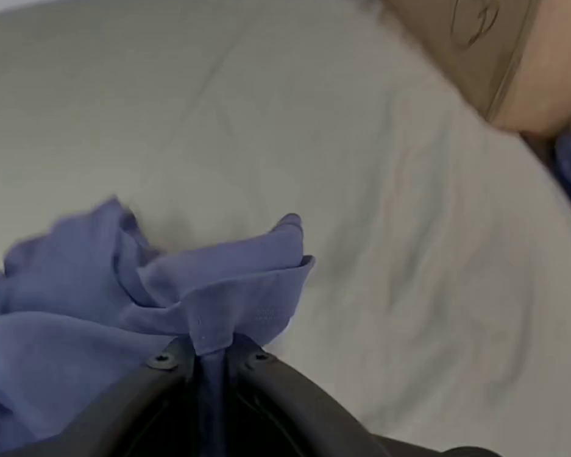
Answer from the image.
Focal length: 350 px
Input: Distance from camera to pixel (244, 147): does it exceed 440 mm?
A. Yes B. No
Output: B
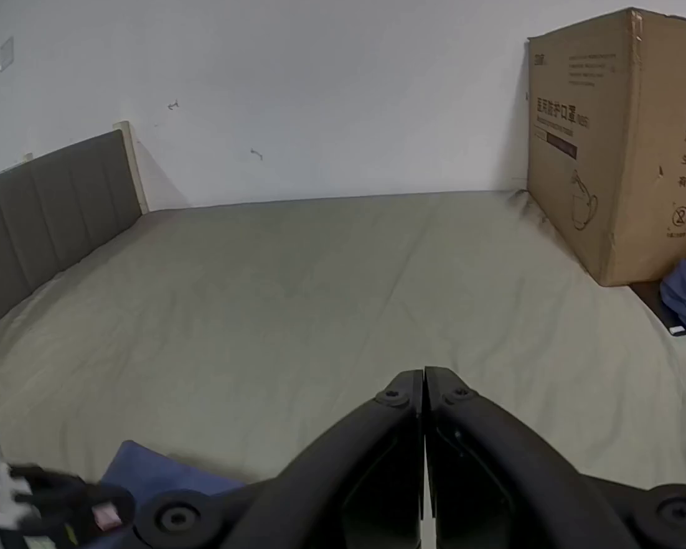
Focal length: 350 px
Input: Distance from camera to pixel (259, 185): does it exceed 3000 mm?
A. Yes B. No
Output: B
